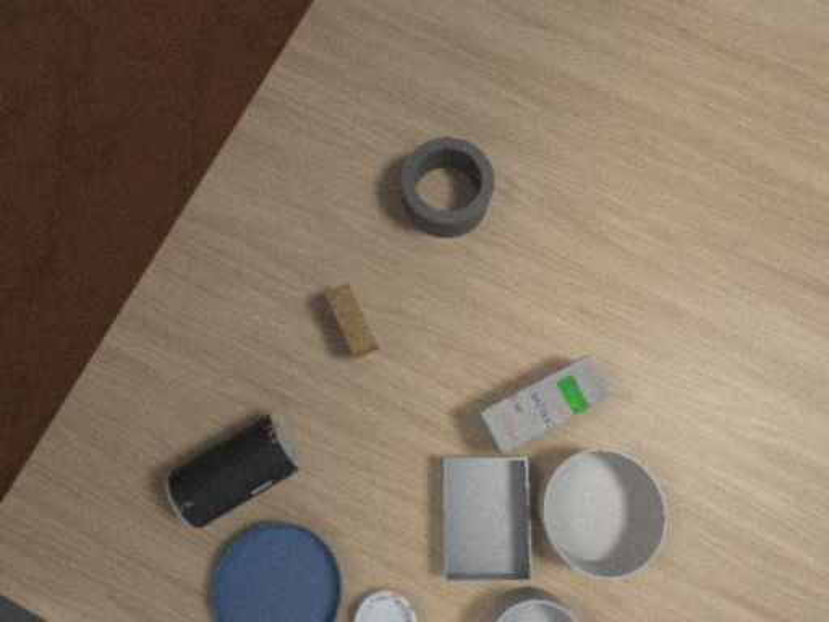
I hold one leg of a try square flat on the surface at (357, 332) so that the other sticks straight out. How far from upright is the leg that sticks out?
around 0°

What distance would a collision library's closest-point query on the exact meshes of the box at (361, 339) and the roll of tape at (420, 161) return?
around 11 cm

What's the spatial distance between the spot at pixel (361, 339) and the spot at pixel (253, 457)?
around 16 cm

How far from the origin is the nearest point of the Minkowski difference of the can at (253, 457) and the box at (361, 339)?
around 10 cm

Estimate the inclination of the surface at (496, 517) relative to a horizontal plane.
around 0°

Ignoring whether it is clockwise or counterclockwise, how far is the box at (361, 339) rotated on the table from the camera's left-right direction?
around 64°

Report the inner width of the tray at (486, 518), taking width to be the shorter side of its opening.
around 8 cm

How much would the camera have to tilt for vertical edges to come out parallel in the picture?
around 78°

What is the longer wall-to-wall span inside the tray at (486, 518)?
around 12 cm

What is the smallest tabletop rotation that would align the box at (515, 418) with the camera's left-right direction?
around 27°

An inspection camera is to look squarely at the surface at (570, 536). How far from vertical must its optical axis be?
around 0°

